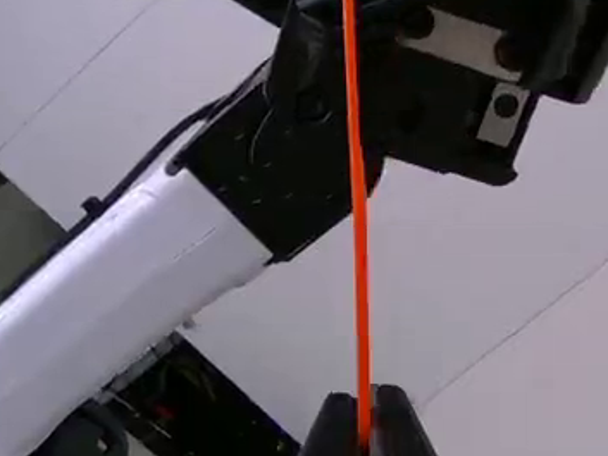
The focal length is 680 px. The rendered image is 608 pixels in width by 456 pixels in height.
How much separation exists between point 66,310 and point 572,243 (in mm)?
702

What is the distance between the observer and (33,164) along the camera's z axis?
0.81m

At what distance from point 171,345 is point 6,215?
0.54 metres

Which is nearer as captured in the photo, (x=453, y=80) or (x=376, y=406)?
(x=376, y=406)

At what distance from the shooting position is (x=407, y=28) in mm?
129

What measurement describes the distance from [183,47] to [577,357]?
57.1 centimetres

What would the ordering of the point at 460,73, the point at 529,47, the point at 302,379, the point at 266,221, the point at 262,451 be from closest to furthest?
1. the point at 529,47
2. the point at 460,73
3. the point at 266,221
4. the point at 302,379
5. the point at 262,451

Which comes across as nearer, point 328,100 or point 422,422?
point 328,100

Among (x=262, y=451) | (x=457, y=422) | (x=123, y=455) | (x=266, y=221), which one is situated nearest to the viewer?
(x=266, y=221)

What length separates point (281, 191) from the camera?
24.0 centimetres

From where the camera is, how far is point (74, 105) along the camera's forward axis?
30.98 inches

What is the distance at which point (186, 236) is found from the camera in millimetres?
257

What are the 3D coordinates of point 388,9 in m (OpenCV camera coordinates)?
(0.015, -0.039, 0.117)

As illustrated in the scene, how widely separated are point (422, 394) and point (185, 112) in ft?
1.58

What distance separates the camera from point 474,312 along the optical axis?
2.861 ft

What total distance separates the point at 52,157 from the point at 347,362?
445mm

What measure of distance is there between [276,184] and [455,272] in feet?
2.13

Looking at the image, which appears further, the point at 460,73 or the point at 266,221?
the point at 266,221

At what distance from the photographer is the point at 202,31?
29.65 inches

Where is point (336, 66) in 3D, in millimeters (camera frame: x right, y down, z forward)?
(7, -35, 144)

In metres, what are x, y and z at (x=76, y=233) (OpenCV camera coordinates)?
(-0.095, 0.002, 0.293)

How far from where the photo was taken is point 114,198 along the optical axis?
0.927 ft

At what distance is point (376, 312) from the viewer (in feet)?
2.87
